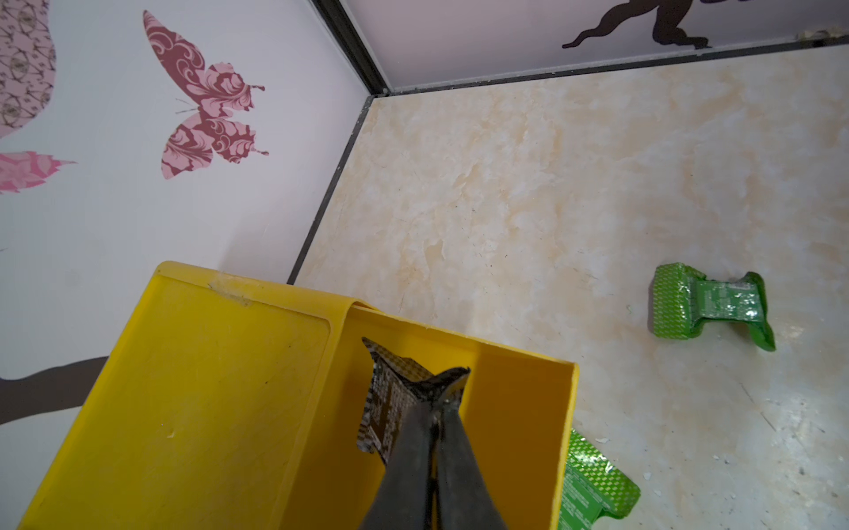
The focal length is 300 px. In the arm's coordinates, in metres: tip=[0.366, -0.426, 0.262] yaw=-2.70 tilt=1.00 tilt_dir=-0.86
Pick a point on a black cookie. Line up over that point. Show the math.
Black cookie: pixel (385, 403)
Where the gripper would land: (525, 418)
Gap right in the picture ≈ -0.013 m
Gap up in the picture ≈ 0.005 m
Picture right, in the arm's axes = (cos(yaw), sin(yaw)) = (cos(-2.70), sin(-2.70)) = (-0.904, -0.427)
Picture up, in the arm's axes = (-sin(yaw), cos(yaw)) = (0.427, -0.904)
Move = gap right × picture right + gap up × picture up = -0.013 × (-0.904, -0.427) + 0.005 × (0.427, -0.904) = (0.014, 0.001) m
Target = tip + move = (0.366, -0.426) + (0.014, 0.001) = (0.380, -0.425) m
Distance to move = √(0.014² + 0.001²) = 0.014 m
Already lined up (within 0.02 m)? 0.014 < 0.02, so yes
